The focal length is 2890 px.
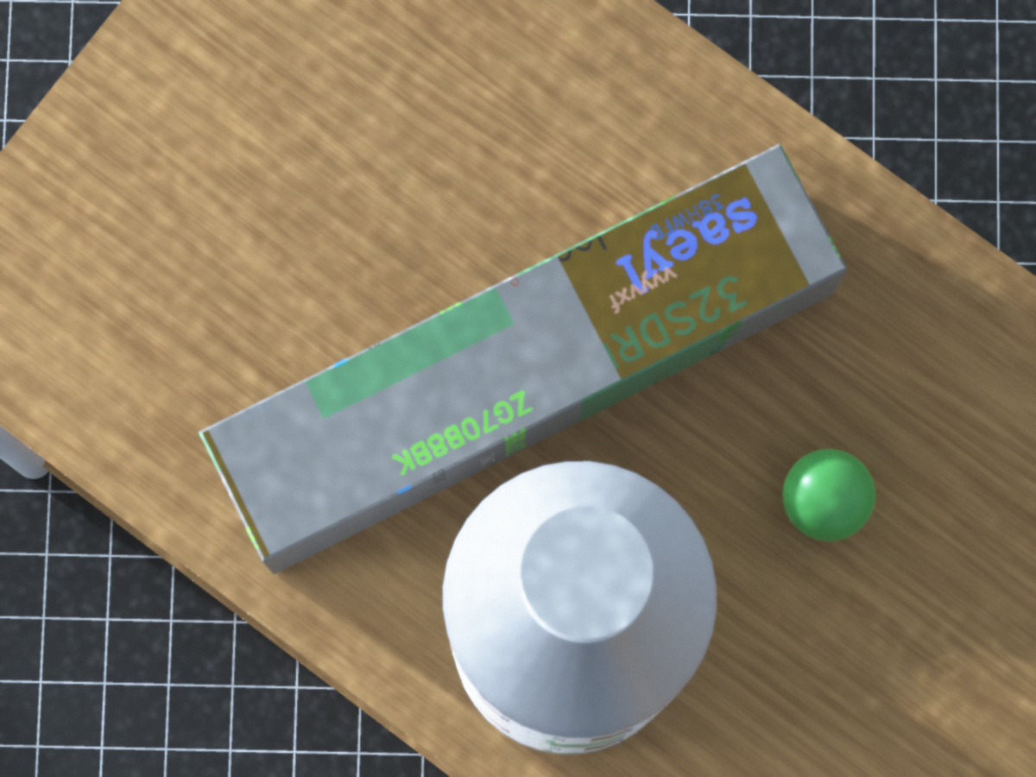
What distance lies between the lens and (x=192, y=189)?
885mm

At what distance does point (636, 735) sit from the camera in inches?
33.82

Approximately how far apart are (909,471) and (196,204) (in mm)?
231

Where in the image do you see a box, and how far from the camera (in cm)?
(524,359), 83.6 cm

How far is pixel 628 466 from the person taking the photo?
0.872 m

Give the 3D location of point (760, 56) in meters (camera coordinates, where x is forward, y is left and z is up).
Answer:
(1.217, -0.102, 0.140)

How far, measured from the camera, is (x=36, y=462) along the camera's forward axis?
1160mm

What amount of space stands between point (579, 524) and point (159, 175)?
0.917 feet

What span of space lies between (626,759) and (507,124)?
0.197 meters

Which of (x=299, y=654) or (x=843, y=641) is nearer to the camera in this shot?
(x=843, y=641)

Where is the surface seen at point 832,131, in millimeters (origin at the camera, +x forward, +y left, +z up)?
(888, -97, 79)

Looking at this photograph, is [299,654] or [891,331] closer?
[891,331]

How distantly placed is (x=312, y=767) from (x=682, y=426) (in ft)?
1.161

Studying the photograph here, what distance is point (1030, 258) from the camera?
120.3cm

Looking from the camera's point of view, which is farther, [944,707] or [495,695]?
[944,707]

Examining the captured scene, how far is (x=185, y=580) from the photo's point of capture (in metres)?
1.182

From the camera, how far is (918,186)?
1.208m

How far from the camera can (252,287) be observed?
880 millimetres
